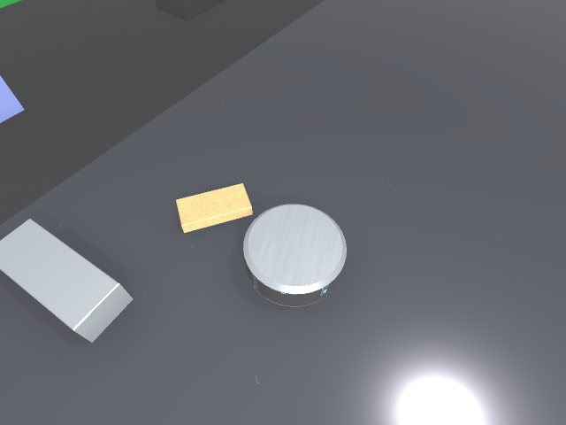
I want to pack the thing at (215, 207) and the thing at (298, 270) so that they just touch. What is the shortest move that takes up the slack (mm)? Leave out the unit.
22

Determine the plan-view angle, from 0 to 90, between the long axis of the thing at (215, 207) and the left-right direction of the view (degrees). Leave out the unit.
20

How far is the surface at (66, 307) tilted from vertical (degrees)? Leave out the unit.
90

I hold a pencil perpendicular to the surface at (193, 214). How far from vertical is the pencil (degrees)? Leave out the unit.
0

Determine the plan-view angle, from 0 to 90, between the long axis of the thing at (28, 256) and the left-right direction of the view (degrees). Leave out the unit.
33

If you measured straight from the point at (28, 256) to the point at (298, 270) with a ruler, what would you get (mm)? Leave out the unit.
212

